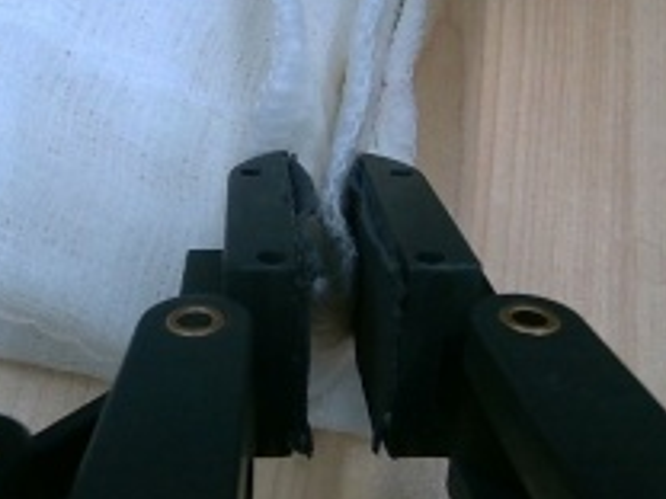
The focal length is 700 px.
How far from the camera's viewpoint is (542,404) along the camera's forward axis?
0.209 ft

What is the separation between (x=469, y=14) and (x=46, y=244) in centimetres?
10.4

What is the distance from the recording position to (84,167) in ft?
0.343

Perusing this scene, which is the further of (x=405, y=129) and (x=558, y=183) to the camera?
(x=558, y=183)

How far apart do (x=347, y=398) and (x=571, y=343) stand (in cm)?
4.2

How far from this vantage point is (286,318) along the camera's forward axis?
0.079 m

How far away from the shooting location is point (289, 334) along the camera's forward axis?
0.080 m

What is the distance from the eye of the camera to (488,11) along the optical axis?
154 mm

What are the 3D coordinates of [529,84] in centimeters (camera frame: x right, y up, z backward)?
(4.0, 3.4, -14.7)

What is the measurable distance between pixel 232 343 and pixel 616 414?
0.118 feet

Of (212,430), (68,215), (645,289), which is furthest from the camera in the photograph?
(645,289)

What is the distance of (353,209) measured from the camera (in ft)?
0.329

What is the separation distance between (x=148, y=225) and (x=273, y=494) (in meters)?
0.049

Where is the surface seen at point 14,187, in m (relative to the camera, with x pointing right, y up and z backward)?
(-0.048, 0.009, -0.100)

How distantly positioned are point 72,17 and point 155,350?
7.1 cm

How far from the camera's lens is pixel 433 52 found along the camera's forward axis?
5.89 inches

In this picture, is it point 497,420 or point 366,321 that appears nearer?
point 497,420

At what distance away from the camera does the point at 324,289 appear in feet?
0.332

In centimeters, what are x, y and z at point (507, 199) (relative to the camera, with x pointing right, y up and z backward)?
(3.3, 1.0, -13.7)

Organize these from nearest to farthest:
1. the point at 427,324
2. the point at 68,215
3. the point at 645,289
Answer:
the point at 427,324 < the point at 68,215 < the point at 645,289

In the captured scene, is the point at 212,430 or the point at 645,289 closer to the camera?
the point at 212,430

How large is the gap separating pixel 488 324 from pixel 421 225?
0.056 ft

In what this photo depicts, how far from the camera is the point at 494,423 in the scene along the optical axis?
0.069 meters
